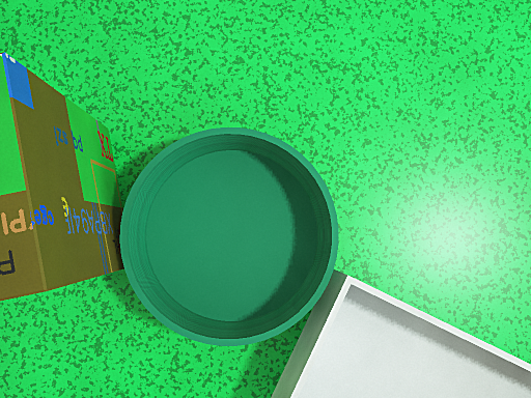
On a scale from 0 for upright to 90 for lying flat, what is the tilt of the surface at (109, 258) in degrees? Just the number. 0
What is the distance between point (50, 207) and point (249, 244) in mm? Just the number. 132
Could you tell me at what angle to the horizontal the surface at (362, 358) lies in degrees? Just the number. 0
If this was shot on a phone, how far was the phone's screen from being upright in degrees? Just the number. 86
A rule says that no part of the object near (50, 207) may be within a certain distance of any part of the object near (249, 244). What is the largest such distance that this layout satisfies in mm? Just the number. 5
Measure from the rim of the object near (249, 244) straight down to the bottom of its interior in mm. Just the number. 35
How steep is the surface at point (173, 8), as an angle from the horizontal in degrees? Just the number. 0
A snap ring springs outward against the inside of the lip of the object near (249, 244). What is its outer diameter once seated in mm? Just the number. 109
